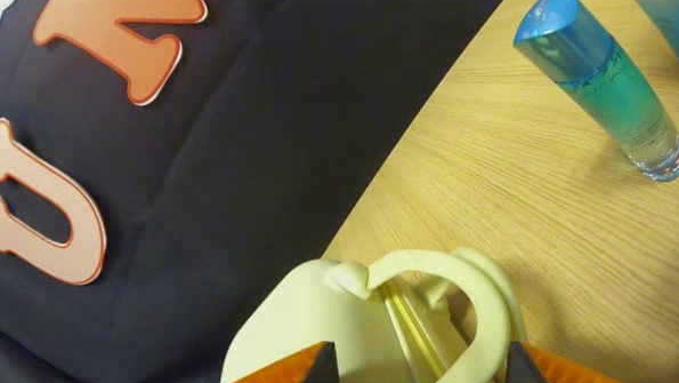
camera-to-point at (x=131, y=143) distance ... 541mm
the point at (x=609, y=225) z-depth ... 197mm
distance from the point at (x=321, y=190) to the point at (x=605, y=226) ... 502mm
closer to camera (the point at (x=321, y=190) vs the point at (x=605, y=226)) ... the point at (x=605, y=226)
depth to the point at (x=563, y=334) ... 189mm
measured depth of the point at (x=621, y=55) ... 125mm
